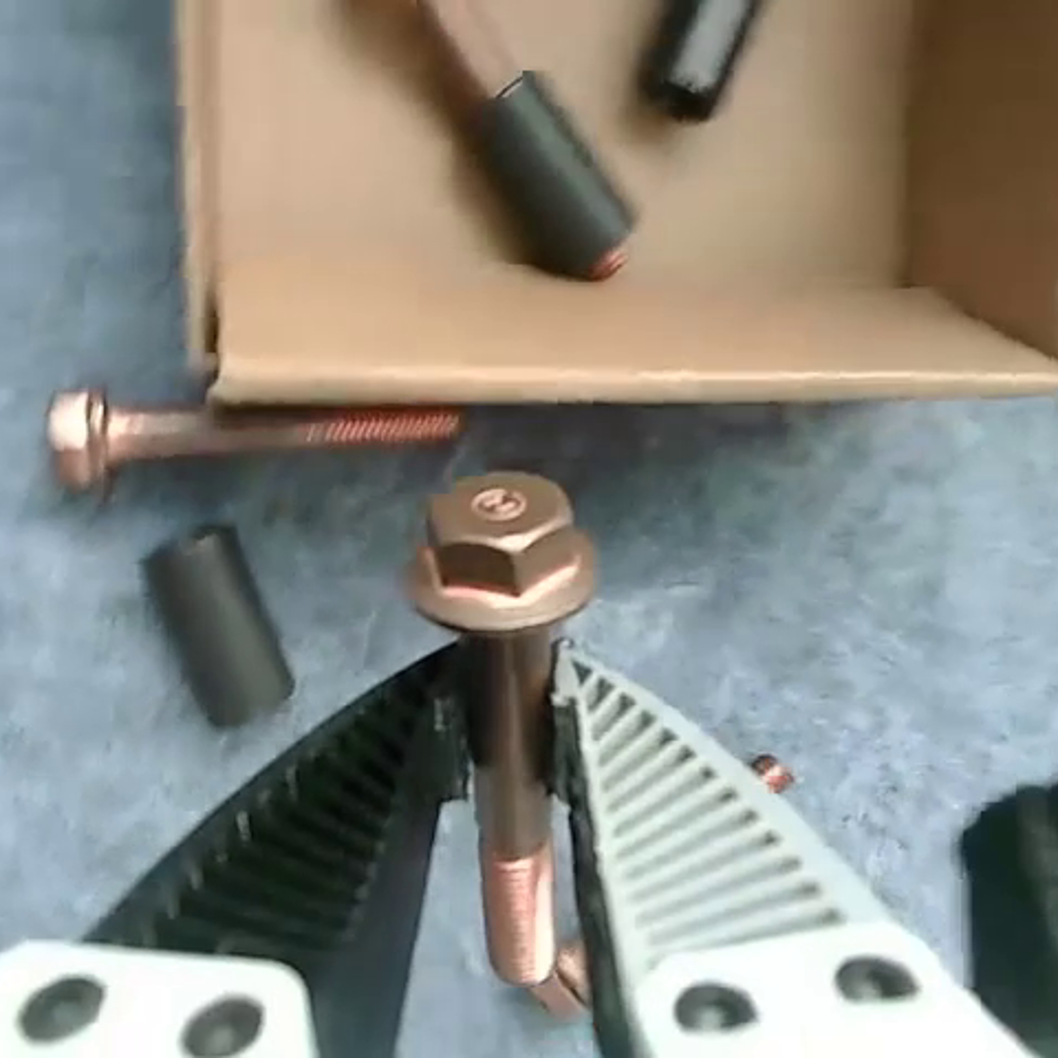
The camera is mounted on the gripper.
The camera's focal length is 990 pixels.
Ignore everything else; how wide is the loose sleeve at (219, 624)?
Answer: 1.8 centimeters or so.
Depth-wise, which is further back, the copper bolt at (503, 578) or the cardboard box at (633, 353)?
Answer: The cardboard box lies farther out.
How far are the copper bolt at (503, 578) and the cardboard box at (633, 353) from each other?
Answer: The distance is about 7.4 centimeters.
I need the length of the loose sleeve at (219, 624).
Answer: 3.6 centimeters, roughly.
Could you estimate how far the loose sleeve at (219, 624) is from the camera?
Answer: 18.5 centimeters from the camera.
